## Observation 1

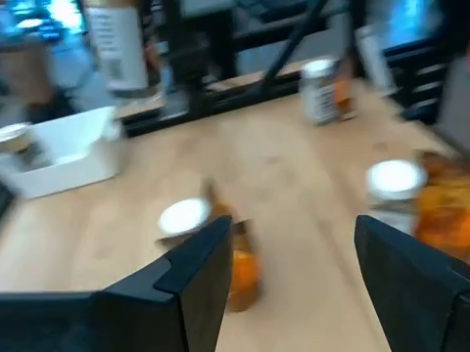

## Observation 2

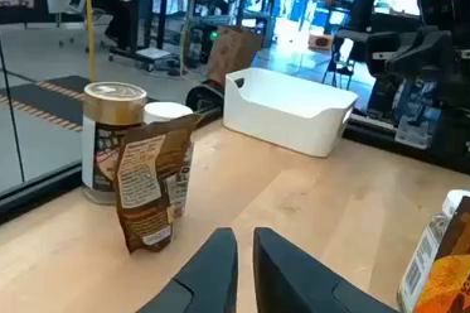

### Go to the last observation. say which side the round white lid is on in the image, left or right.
left

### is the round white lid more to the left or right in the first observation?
right

